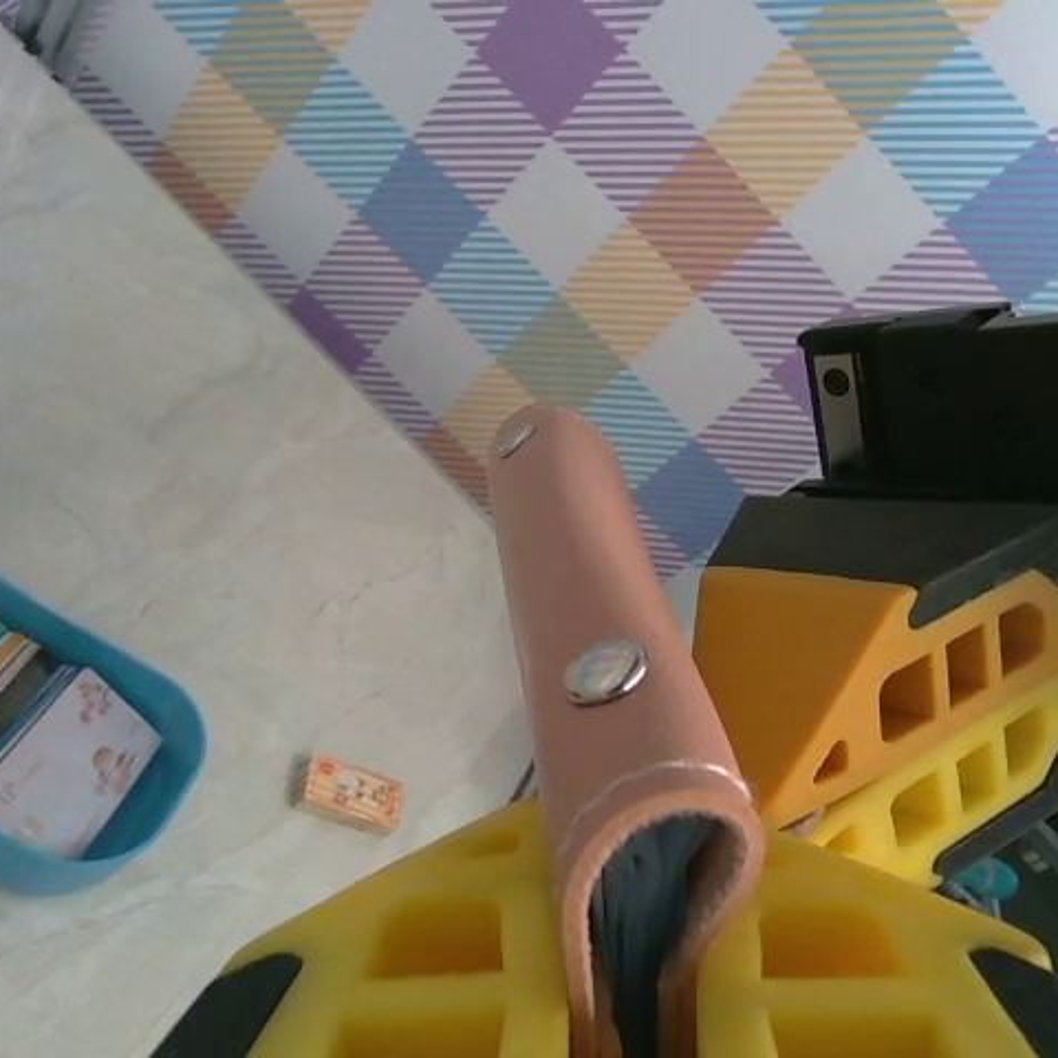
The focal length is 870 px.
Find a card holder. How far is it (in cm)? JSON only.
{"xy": [653, 832], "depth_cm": 6.8}
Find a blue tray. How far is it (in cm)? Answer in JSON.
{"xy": [100, 860], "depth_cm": 35.6}
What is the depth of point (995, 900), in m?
1.006
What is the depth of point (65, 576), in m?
0.459
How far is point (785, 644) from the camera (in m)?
0.119
